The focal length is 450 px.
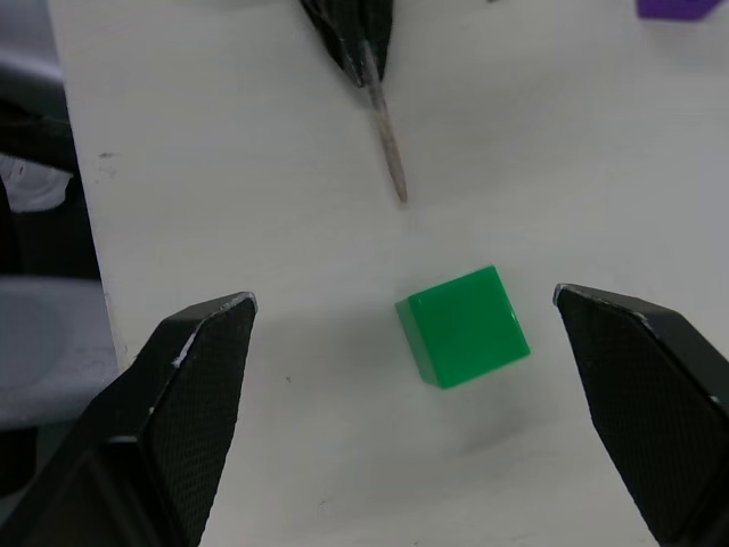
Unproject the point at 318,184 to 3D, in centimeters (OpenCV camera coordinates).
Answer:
(-1.6, -3.0, 15.8)

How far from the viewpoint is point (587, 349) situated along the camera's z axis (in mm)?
91

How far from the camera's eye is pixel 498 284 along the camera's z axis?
129mm

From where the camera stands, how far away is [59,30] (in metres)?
0.16

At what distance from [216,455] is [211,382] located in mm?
14

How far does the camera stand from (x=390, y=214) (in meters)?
0.16

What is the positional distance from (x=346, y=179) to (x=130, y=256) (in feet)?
0.26

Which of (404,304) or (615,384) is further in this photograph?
(404,304)

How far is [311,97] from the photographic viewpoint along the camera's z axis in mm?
164

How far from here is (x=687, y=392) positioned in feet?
0.20

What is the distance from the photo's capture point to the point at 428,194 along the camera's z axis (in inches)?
6.33

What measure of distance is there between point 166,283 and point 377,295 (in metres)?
0.07

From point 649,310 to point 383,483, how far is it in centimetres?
9.2

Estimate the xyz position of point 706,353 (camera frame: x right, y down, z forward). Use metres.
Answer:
(0.051, 0.012, 0.065)

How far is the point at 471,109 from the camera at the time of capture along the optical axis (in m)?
0.17

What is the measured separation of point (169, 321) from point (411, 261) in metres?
0.10

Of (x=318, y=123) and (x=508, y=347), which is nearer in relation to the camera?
(x=508, y=347)

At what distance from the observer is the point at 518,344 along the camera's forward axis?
0.12 m

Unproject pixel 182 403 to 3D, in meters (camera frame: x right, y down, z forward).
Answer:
(-0.026, 0.019, 0.064)

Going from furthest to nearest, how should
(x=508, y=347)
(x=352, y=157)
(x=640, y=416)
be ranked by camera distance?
(x=352, y=157), (x=508, y=347), (x=640, y=416)

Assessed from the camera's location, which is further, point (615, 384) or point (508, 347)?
point (508, 347)

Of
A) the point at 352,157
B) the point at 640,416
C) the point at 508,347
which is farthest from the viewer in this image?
the point at 352,157

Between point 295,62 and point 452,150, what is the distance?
68 mm
